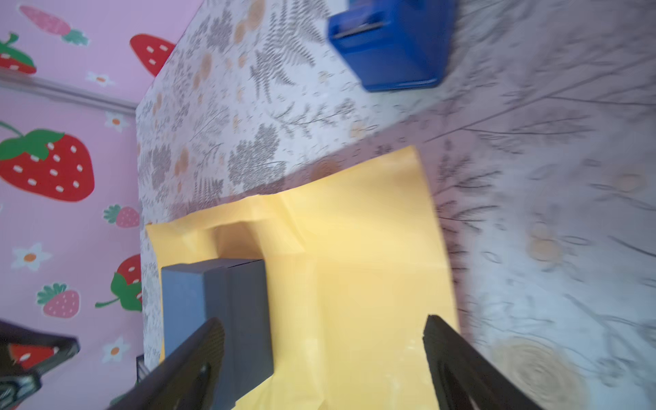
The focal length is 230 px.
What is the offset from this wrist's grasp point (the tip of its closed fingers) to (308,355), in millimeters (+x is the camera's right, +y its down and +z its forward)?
(-17, 99, 144)

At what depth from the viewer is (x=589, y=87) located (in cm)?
11.5

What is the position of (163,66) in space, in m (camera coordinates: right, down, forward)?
(-0.382, -0.298, 0.544)

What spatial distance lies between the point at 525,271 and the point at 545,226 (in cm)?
2.5

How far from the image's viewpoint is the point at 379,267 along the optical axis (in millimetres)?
187

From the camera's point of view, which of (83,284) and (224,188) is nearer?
(224,188)

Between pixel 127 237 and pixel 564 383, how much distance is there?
0.95m

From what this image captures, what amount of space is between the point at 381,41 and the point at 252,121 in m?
0.22

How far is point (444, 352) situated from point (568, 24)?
0.17 meters

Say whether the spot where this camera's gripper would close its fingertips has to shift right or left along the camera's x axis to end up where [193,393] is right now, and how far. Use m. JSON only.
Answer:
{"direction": "left", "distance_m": 0.046}

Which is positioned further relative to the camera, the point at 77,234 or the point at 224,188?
the point at 77,234

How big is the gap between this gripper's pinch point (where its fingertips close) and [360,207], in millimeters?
100

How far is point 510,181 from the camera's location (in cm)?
13.5

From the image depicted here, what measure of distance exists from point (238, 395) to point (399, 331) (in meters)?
0.18

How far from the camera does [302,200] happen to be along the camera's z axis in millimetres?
212

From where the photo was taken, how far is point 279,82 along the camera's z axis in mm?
267

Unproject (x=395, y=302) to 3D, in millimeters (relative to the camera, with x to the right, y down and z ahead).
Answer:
(55, 74, 178)

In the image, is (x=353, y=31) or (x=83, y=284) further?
(x=83, y=284)

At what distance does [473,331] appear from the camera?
0.15m

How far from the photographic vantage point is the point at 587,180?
11.5 centimetres

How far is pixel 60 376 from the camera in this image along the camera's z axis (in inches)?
23.10

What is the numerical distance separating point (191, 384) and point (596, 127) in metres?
0.20

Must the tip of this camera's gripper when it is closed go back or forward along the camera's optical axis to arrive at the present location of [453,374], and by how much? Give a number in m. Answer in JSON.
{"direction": "back", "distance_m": 0.018}

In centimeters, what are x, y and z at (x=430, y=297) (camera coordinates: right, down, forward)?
(7.5, 6.3, 16.2)

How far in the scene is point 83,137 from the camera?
66.7cm

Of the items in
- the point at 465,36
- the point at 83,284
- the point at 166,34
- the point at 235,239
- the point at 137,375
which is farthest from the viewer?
the point at 137,375

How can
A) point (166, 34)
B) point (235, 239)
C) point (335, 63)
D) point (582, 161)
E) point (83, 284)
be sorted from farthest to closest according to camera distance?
point (83, 284)
point (166, 34)
point (235, 239)
point (335, 63)
point (582, 161)
